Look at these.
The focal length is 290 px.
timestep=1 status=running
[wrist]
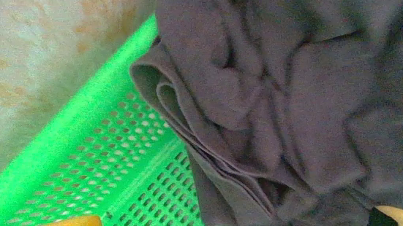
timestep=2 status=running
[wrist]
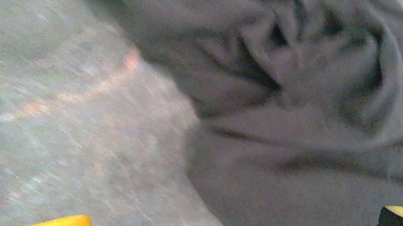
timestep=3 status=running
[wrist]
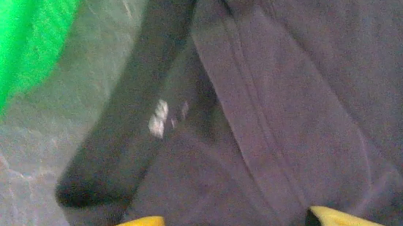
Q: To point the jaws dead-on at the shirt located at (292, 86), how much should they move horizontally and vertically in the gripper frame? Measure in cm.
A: right: 3.8 cm; up: 0.7 cm
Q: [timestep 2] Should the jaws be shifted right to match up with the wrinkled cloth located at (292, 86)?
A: yep
